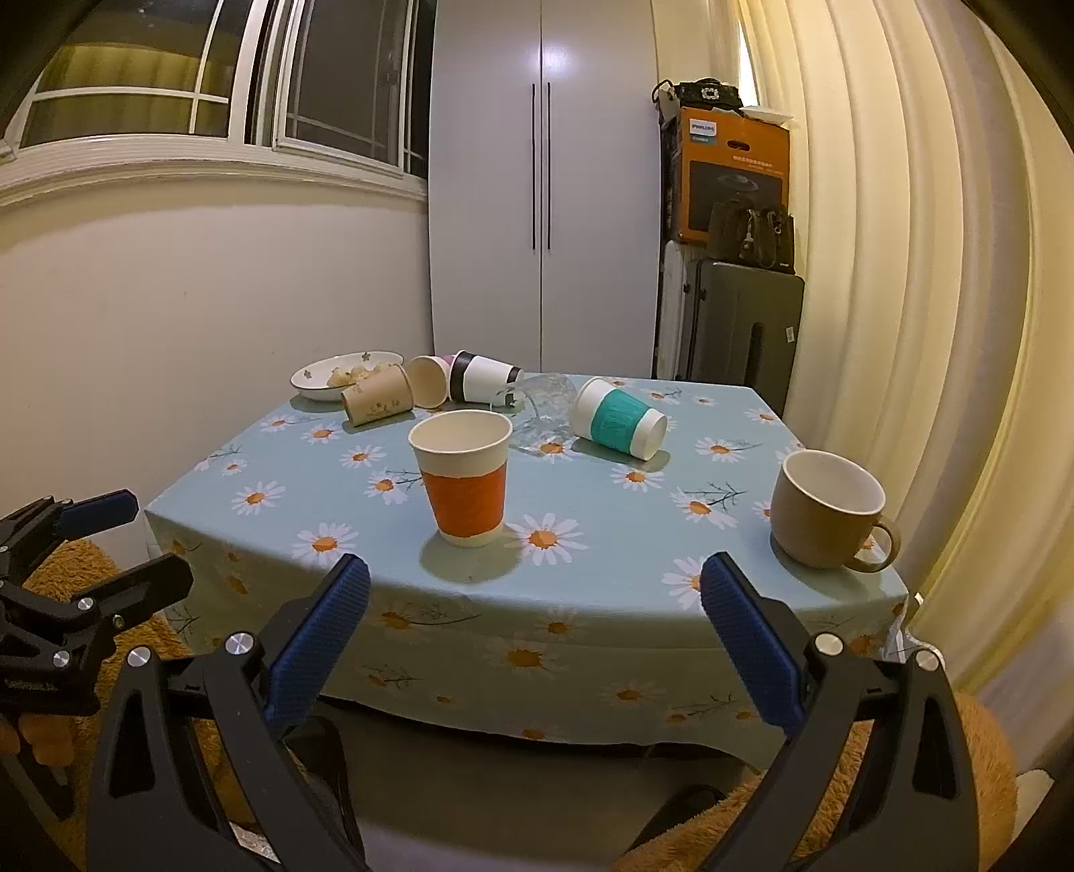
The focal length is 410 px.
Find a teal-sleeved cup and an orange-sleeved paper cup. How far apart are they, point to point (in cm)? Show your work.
Teal-sleeved cup: at (605, 416), depth ≈ 43.0 cm
Orange-sleeved paper cup: at (464, 431), depth ≈ 32.2 cm
Difference in the image plane ≈ 13.3 cm
Depth difference = 43.0 - 32.2 = 10.8 cm
Total distance = √(difference in the image plane² + depth difference²) = √(13.3² + 10.8²) = 17.1 cm
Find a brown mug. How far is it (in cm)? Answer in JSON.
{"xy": [848, 498], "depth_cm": 27.9}
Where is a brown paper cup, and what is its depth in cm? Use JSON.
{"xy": [382, 395], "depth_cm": 51.2}
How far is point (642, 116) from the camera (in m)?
1.264
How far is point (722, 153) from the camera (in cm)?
107.0
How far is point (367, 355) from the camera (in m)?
0.733
